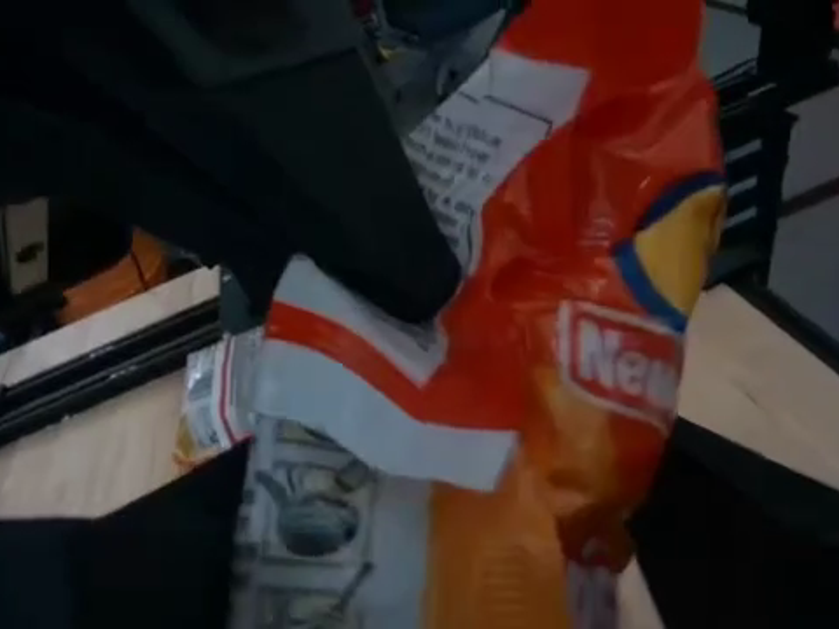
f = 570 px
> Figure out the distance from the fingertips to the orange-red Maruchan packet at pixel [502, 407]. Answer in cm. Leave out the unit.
4.1
